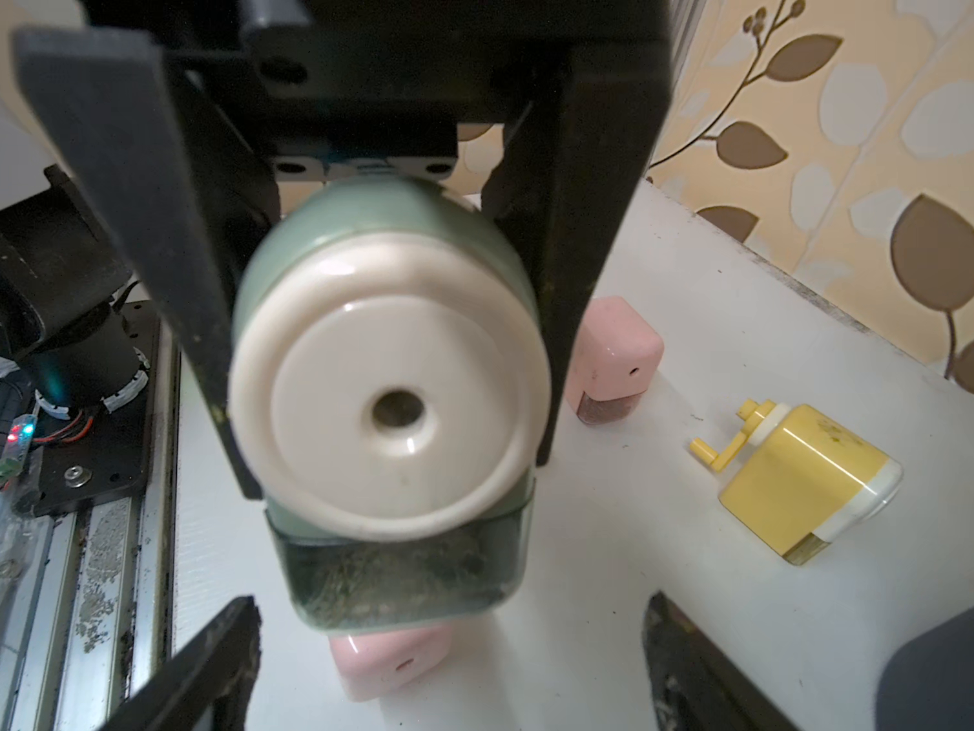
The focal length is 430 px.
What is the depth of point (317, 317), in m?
0.06
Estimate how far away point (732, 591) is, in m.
0.28
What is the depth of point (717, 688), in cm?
6.8
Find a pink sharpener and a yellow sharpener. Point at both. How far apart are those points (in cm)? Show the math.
Pink sharpener: at (616, 357), depth ≈ 31.7 cm
Yellow sharpener: at (814, 480), depth ≈ 26.5 cm
Difference in the image plane ≈ 12.4 cm
Depth difference = 31.7 - 26.5 = 5.2 cm
Distance = √(difference in the image plane² + depth difference²) = √(12.4² + 5.2²) = 13.4 cm
